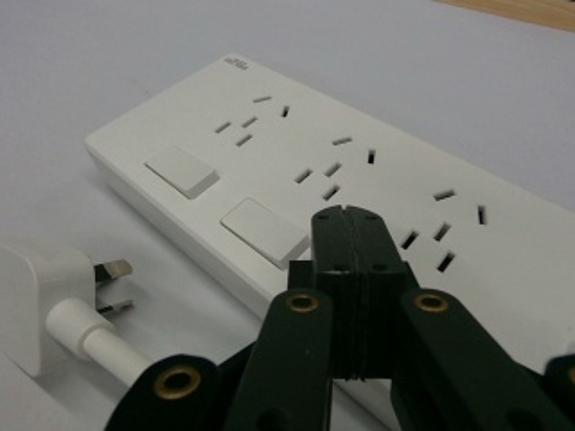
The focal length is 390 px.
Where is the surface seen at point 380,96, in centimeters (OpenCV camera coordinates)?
(5.0, -6.4, 20.5)

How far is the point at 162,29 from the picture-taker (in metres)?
0.269

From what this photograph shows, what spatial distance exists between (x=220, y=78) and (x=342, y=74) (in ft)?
0.244

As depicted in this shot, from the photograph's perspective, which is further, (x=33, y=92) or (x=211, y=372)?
(x=33, y=92)

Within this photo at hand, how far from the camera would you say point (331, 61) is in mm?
229

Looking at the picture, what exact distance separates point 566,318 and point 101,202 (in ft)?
0.577

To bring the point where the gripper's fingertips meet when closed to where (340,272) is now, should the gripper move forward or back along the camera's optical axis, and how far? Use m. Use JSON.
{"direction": "back", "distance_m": 0.038}

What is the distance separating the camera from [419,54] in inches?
8.92

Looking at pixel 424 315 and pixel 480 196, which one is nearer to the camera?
pixel 424 315

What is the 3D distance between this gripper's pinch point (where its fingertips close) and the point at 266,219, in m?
0.028

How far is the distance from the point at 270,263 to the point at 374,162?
55 mm

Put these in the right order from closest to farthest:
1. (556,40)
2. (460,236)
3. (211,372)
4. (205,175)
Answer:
(211,372)
(460,236)
(205,175)
(556,40)

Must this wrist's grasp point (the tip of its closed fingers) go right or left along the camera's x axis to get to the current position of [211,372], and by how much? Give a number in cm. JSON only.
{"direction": "left", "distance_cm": 2.6}

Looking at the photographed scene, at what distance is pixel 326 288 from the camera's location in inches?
2.94

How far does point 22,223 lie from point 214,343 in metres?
0.104

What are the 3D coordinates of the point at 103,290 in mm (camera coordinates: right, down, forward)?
(-67, 27, 147)

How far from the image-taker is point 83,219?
16.9 cm

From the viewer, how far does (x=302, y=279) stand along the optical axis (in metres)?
0.084

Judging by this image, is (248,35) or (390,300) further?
(248,35)

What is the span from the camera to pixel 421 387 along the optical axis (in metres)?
0.062

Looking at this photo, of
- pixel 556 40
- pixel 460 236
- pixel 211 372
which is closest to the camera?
pixel 211 372

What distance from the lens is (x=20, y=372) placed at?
0.131m

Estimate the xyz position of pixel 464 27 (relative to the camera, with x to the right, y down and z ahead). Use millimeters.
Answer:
(113, -120, 242)

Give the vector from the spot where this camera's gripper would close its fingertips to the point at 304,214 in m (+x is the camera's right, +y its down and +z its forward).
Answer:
(-0.010, -0.007, 0.018)

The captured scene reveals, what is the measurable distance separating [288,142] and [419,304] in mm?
97

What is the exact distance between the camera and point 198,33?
26.2 centimetres

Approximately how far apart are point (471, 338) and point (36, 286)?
105mm
